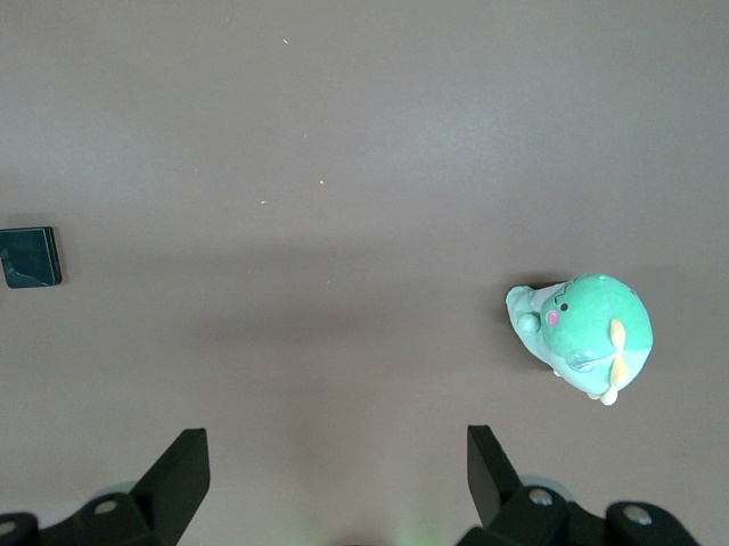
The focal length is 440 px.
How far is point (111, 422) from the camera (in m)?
0.671
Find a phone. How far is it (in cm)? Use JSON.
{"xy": [27, 257], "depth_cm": 61.1}
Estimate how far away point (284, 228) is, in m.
0.592
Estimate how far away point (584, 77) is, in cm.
52.9
